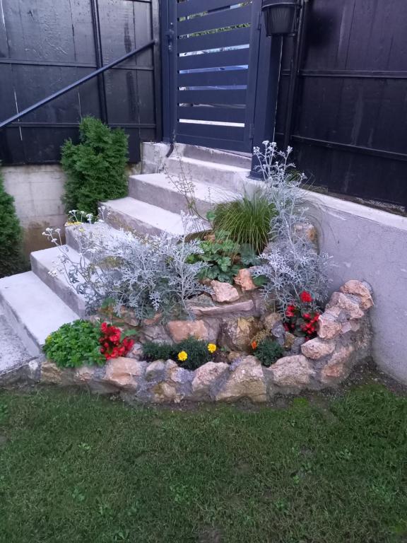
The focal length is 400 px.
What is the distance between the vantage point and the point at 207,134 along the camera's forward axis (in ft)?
15.0

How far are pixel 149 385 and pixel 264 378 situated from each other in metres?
0.73

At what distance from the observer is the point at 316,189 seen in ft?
11.0

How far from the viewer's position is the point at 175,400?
255cm

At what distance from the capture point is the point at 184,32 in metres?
4.54

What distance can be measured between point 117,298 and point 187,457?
1.15m

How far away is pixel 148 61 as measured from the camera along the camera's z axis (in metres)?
4.80

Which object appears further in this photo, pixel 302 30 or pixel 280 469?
pixel 302 30

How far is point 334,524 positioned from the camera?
186 centimetres

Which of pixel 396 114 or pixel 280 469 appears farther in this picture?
pixel 396 114

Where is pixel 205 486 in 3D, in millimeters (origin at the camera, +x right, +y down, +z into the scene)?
(12, 1074, 2027)

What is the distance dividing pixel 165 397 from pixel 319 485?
1008mm

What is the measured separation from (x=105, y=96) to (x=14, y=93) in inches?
38.0

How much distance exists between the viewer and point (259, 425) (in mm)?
2363

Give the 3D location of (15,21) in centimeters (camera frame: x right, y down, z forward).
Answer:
(-187, -248, 402)

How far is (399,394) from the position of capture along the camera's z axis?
105 inches

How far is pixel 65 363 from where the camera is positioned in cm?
262

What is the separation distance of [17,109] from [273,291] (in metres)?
3.32

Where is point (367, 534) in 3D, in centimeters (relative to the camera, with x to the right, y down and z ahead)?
(74, 118, 182)

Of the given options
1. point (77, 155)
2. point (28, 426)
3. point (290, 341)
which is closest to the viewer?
point (28, 426)

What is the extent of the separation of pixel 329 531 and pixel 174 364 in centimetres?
122

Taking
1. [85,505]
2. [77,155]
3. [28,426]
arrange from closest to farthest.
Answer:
[85,505]
[28,426]
[77,155]

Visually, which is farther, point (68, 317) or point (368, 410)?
point (68, 317)
